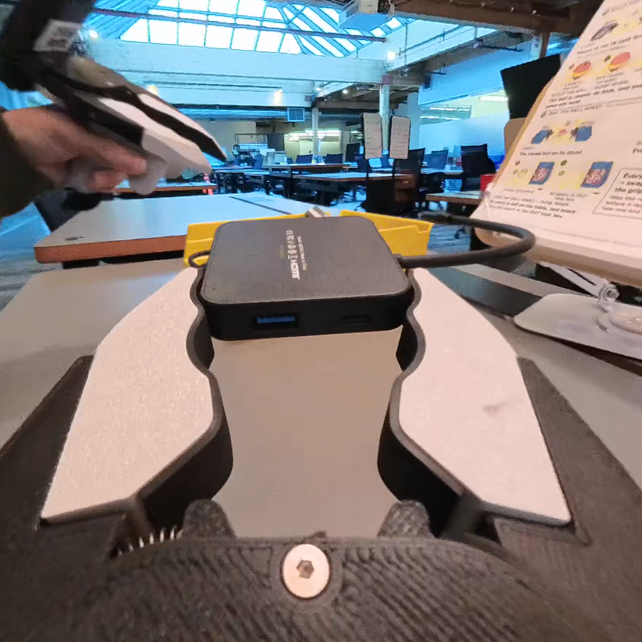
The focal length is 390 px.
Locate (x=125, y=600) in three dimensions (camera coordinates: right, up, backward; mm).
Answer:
(-24, -33, -49)

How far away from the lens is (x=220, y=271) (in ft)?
0.39

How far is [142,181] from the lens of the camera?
0.32 meters

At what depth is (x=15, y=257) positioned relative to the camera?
3971 millimetres

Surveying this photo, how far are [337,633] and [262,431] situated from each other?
250 mm

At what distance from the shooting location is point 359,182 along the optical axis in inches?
131.82

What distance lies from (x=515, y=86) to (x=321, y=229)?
211.7 centimetres

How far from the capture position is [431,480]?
70 millimetres

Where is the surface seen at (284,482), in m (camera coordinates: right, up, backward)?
(-0.023, -0.096, -0.246)

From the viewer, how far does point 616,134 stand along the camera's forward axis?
379 mm

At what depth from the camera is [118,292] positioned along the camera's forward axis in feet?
1.95

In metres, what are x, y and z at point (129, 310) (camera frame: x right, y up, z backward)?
(-0.260, 0.017, -0.521)

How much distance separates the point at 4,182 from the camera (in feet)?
1.02

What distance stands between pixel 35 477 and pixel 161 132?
0.981ft

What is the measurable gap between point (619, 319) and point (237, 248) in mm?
484

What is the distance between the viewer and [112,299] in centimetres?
55.9

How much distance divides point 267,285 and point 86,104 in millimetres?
268
